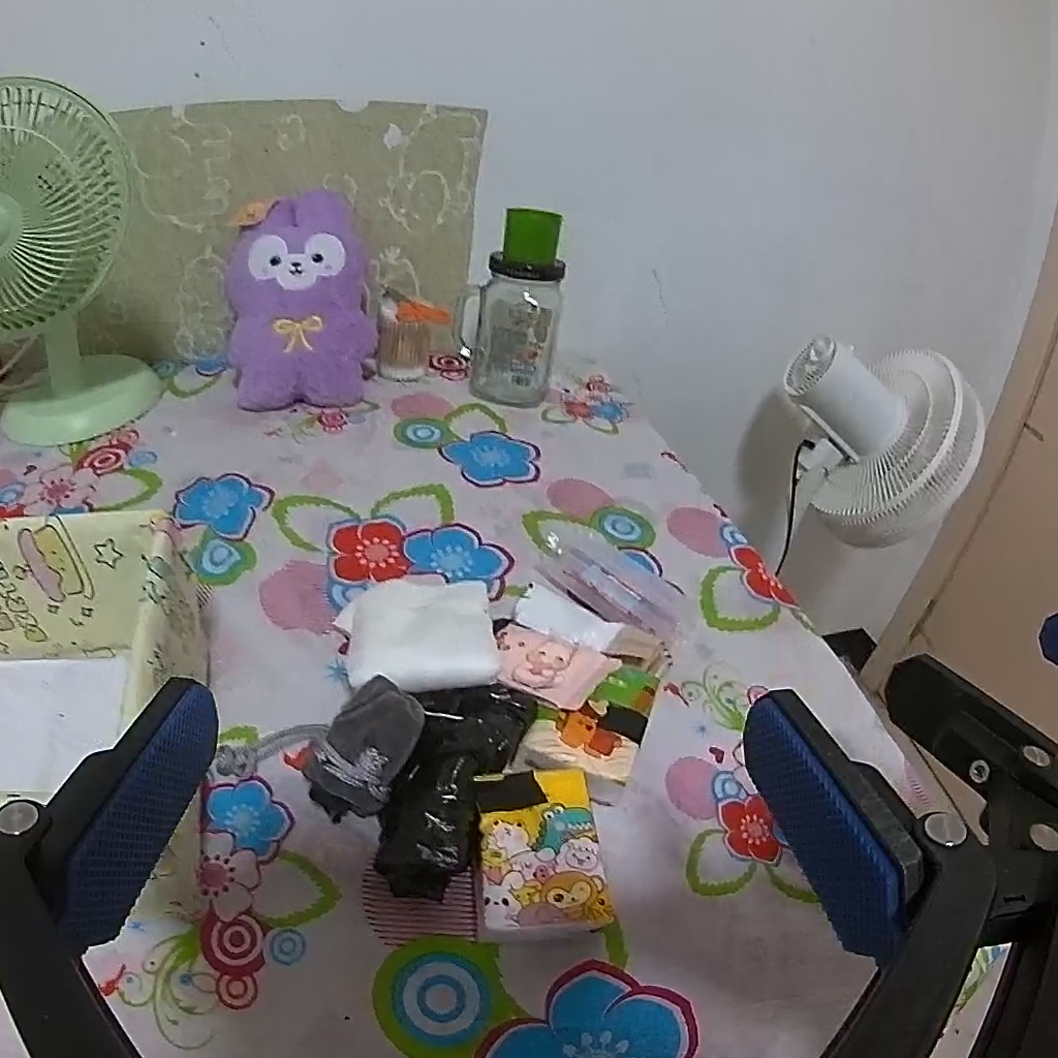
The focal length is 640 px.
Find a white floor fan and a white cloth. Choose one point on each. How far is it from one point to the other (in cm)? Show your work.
White floor fan: at (903, 422), depth: about 66.6 cm
White cloth: at (427, 636), depth: about 30.4 cm
Offset across the image: about 58.6 cm
Depth offset = 66.6 - 30.4 = 36.2 cm
Straight-line distance = sqrt(offset across the image^2 + depth offset^2) = sqrt(58.6^2 + 36.2^2) = 68.9 cm
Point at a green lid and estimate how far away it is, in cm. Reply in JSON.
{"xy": [530, 230], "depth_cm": 53.0}
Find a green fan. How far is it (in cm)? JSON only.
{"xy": [13, 184], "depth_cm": 32.0}
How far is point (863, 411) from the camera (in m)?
0.67
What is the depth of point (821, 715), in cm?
32.0
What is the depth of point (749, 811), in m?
0.27
